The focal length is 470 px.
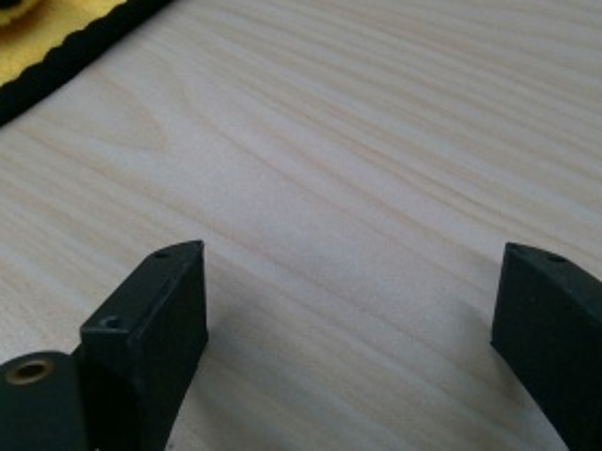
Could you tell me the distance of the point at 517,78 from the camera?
0.15 m

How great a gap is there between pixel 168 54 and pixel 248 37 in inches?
1.09

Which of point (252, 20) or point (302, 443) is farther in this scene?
point (252, 20)

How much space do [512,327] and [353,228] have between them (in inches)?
1.87

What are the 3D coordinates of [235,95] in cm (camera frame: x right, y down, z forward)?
(-2.1, -4.1, 14.8)

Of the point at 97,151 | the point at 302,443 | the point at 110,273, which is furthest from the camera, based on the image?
the point at 97,151

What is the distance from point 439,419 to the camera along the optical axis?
9.5 cm

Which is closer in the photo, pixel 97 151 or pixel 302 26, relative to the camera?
pixel 97 151

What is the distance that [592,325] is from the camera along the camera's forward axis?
6.6cm

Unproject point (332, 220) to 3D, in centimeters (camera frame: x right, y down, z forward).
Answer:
(0.8, -0.1, 12.2)

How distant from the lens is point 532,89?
14.8 centimetres

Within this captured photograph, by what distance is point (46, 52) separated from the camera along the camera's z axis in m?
0.15

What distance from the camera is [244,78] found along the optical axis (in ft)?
0.50

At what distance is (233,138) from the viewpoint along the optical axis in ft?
0.45

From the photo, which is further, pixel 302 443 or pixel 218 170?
pixel 218 170

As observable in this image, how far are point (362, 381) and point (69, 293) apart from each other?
0.07 meters

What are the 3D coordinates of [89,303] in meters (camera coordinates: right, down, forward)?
(-0.050, 0.019, 0.110)

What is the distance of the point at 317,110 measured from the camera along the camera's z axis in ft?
0.47

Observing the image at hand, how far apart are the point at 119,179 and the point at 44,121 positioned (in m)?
0.04

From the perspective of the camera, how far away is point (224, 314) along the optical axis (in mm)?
108

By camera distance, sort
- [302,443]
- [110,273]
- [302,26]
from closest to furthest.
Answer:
[302,443], [110,273], [302,26]

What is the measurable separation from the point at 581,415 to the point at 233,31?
151 mm

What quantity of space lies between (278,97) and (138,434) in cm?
10.9
